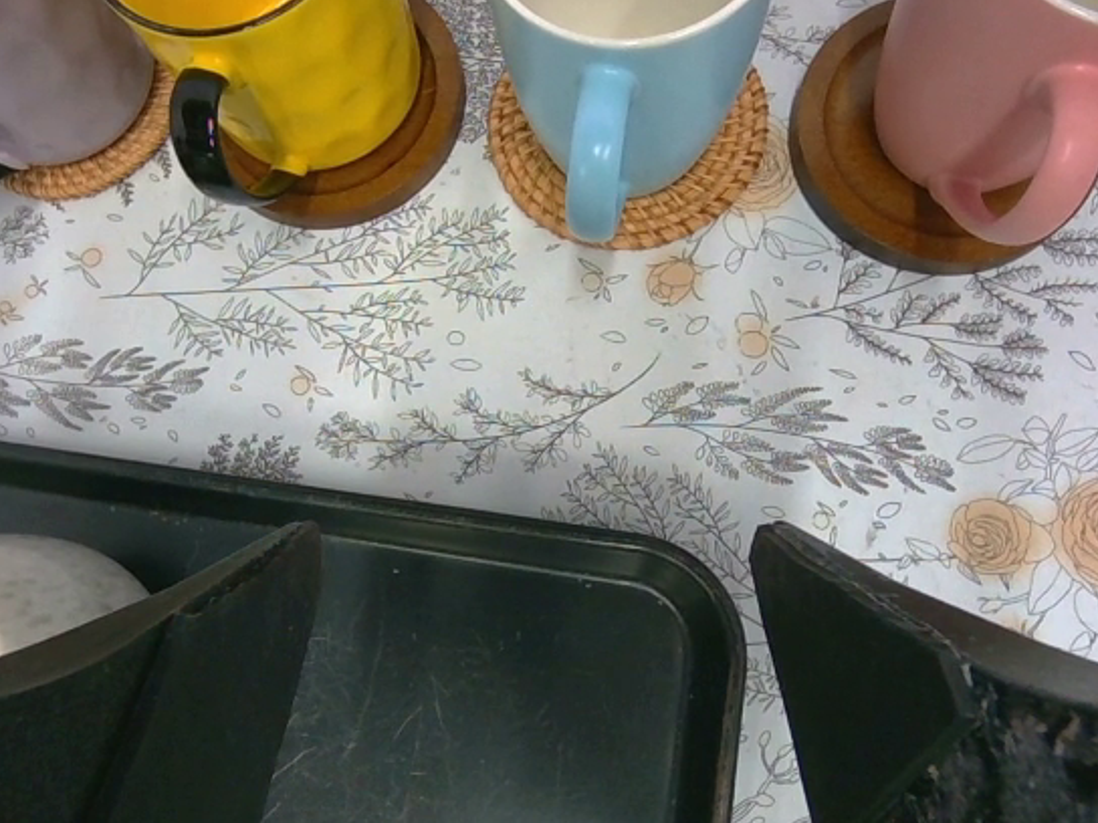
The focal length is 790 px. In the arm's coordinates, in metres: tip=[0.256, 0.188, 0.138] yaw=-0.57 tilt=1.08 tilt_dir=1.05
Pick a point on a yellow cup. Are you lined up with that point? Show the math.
Yellow cup: at (293, 51)
Spot straight below the gripper: (579, 574)
Offset right in the image ≈ -0.078 m
Offset up in the image ≈ 0.152 m
Image right, in the arm's axes = (cos(yaw), sin(yaw)) = (cos(-0.57), sin(-0.57)) = (0.842, -0.540)
Image up, in the arm's axes = (-sin(yaw), cos(yaw)) = (0.540, 0.842)
Move = offset right * image right + offset up * image up = -0.078 * (0.842, -0.540) + 0.152 * (0.540, 0.842) = (0.016, 0.170) m
Goal = tip + move = (0.256, 0.188) + (0.016, 0.170) = (0.272, 0.358) m
Length of the move = sqrt(0.016^2 + 0.170^2) = 0.171 m
Lined up (within 0.02 m)? 0.171 >= 0.02, so no
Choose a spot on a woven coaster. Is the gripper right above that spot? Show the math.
Woven coaster: at (683, 208)
Spot straight below the gripper: (579, 574)
Offset right in the image ≈ 0.040 m
Offset up in the image ≈ 0.134 m
Image right, in the arm's axes = (cos(yaw), sin(yaw)) = (cos(-0.57), sin(-0.57)) = (0.842, -0.540)
Image up, in the arm's axes = (-sin(yaw), cos(yaw)) = (0.540, 0.842)
Move = offset right * image right + offset up * image up = 0.040 * (0.842, -0.540) + 0.134 * (0.540, 0.842) = (0.106, 0.091) m
Goal = tip + move = (0.256, 0.188) + (0.106, 0.091) = (0.362, 0.279) m
Length of the move = sqrt(0.106^2 + 0.091^2) = 0.140 m
Lined up (within 0.02 m)? 0.140 >= 0.02, so no
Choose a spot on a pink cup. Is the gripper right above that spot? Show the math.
Pink cup: at (1020, 53)
Spot straight below the gripper: (579, 574)
Offset right in the image ≈ 0.120 m
Offset up in the image ≈ 0.126 m
Image right, in the arm's axes = (cos(yaw), sin(yaw)) = (cos(-0.57), sin(-0.57)) = (0.842, -0.540)
Image up, in the arm's axes = (-sin(yaw), cos(yaw)) = (0.540, 0.842)
Move = offset right * image right + offset up * image up = 0.120 * (0.842, -0.540) + 0.126 * (0.540, 0.842) = (0.169, 0.041) m
Goal = tip + move = (0.256, 0.188) + (0.169, 0.041) = (0.425, 0.229) m
Length of the move = sqrt(0.169^2 + 0.041^2) = 0.174 m
Lined up (within 0.02 m)? 0.174 >= 0.02, so no
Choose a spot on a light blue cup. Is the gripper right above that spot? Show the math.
Light blue cup: at (628, 47)
Spot straight below the gripper: (579, 574)
Offset right in the image ≈ 0.021 m
Offset up in the image ≈ 0.123 m
Image right, in the arm's axes = (cos(yaw), sin(yaw)) = (cos(-0.57), sin(-0.57)) = (0.842, -0.540)
Image up, in the arm's axes = (-sin(yaw), cos(yaw)) = (0.540, 0.842)
Move = offset right * image right + offset up * image up = 0.021 * (0.842, -0.540) + 0.123 * (0.540, 0.842) = (0.084, 0.092) m
Goal = tip + move = (0.256, 0.188) + (0.084, 0.092) = (0.340, 0.280) m
Length of the move = sqrt(0.084^2 + 0.092^2) = 0.125 m
Lined up (within 0.02 m)? 0.125 >= 0.02, so no
